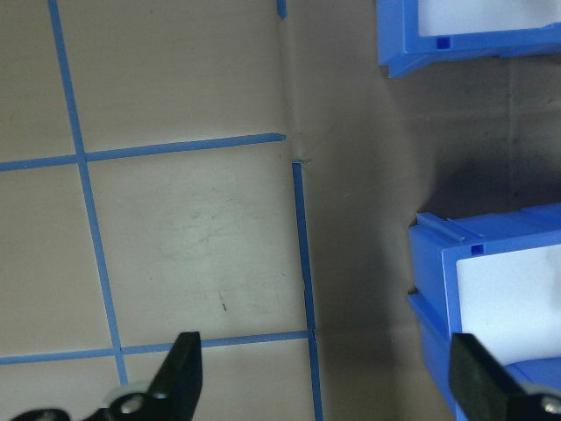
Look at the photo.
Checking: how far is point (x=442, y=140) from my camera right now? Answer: 450 mm
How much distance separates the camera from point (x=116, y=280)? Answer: 486 mm
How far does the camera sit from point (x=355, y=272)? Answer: 479 mm
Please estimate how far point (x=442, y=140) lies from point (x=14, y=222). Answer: 501 mm
